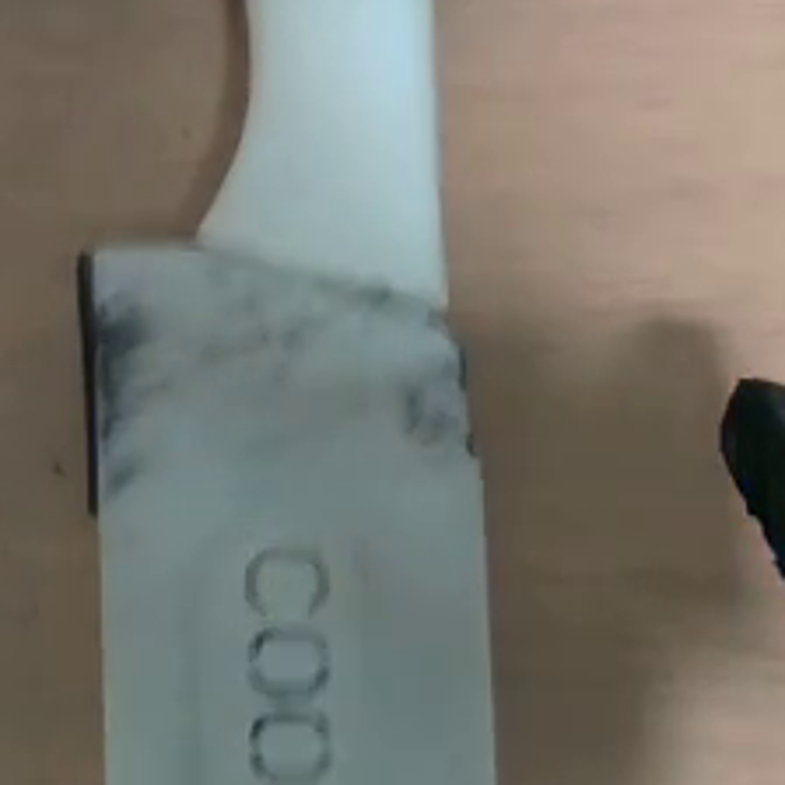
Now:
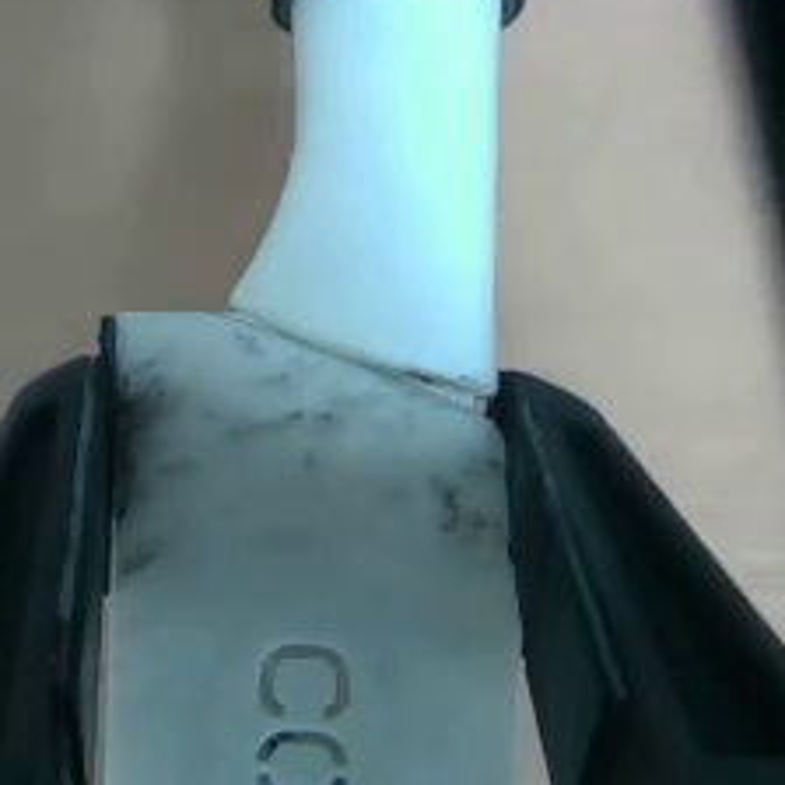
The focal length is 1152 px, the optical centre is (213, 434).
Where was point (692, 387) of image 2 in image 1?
out of view
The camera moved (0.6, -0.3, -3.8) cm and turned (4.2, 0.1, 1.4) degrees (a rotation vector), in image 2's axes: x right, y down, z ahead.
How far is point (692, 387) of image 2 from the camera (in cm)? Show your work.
Same point in image 1: out of view, so can't triangulate
Depth ≈ 20.2 cm
